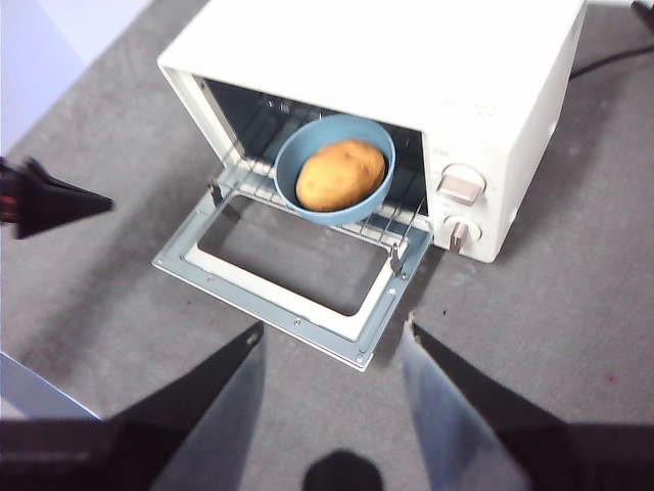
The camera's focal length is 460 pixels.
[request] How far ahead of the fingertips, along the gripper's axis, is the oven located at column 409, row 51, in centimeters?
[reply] 31.1 centimeters
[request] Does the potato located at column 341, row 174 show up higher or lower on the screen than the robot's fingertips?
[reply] higher
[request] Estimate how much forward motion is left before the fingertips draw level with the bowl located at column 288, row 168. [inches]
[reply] 14.0 inches
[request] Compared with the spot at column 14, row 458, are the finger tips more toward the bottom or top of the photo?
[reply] top
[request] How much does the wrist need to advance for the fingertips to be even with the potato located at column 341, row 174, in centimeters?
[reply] 31.1 centimeters
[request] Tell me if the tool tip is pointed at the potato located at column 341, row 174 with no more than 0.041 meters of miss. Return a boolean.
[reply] true
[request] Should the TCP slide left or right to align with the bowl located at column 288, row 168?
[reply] left
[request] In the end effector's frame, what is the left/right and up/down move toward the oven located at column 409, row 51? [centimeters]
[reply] 6.4 centimeters right, 8.3 centimeters up
